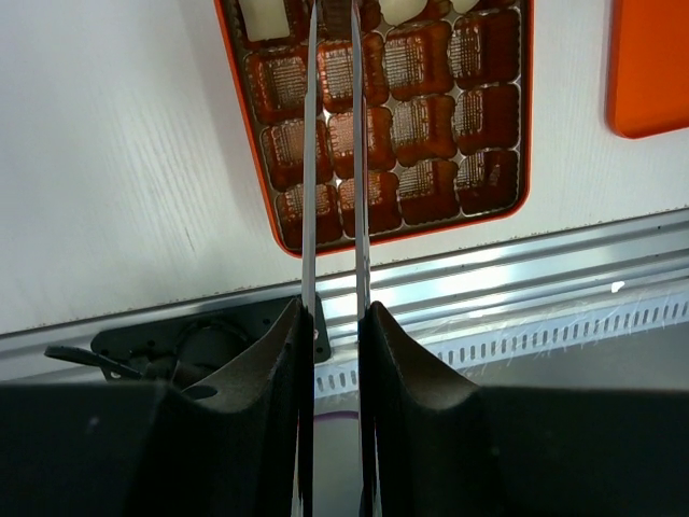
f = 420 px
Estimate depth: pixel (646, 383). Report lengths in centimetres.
~47.6 centimetres

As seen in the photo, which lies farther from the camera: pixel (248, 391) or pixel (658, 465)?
Pixel (248, 391)

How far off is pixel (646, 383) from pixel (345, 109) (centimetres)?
~45.9 centimetres

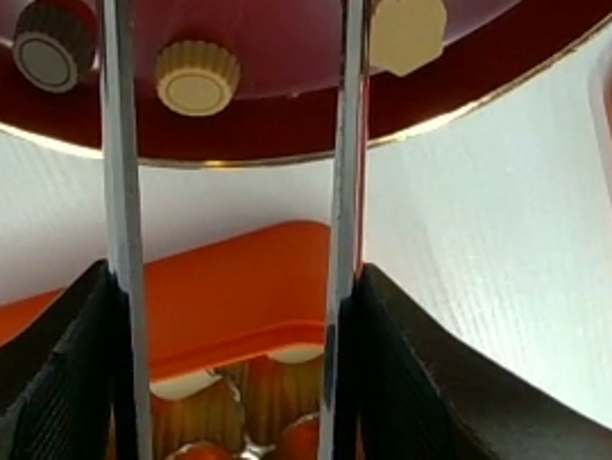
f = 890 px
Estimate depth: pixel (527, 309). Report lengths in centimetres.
~32.9 centimetres

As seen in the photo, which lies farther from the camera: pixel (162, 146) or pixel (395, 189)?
Pixel (395, 189)

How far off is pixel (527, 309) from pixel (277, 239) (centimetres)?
~9.8 centimetres

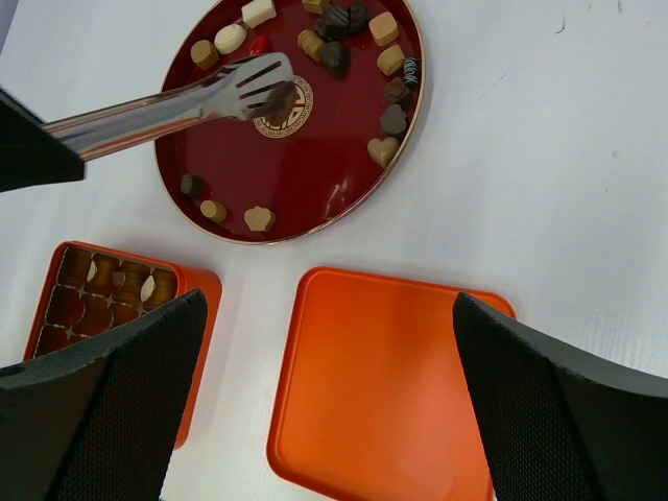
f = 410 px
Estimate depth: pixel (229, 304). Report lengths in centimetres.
~40.9 centimetres

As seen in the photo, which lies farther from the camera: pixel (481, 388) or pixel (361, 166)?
Pixel (361, 166)

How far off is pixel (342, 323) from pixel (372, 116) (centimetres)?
~19.2 centimetres

